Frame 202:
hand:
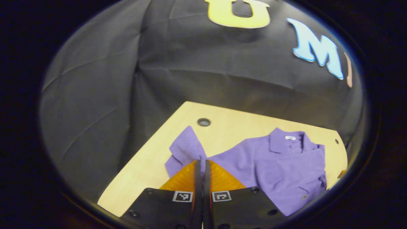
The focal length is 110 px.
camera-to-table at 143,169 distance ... 23 centimetres
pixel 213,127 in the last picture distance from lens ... 41 centimetres
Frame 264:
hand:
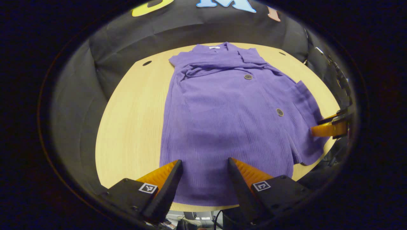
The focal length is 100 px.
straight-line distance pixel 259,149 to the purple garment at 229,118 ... 9 centimetres
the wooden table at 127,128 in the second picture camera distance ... 21 centimetres
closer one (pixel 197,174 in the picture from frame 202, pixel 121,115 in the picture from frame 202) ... pixel 197,174 in the picture from frame 202
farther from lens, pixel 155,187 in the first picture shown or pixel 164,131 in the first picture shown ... pixel 164,131 in the first picture shown
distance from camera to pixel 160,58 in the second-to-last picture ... 53 centimetres
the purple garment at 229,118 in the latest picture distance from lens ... 19 centimetres
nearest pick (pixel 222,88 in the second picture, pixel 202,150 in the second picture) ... pixel 202,150 in the second picture
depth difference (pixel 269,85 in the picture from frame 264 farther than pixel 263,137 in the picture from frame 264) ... 7 centimetres
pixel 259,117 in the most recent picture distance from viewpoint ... 18 centimetres
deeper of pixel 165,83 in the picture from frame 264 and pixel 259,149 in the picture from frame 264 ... pixel 165,83 in the picture from frame 264
